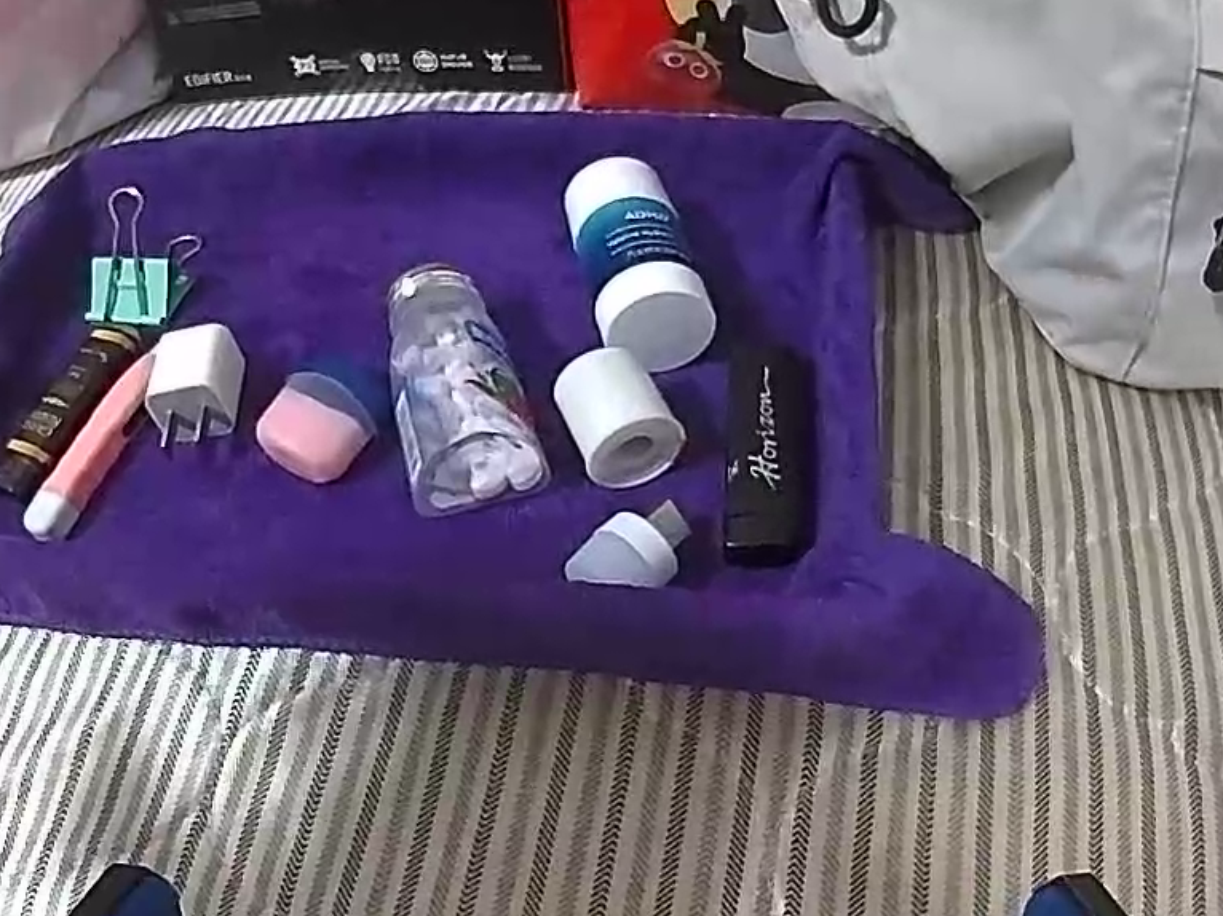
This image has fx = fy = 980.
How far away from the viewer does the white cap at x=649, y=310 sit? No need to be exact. 0.29 m
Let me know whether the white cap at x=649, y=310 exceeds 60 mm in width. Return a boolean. False
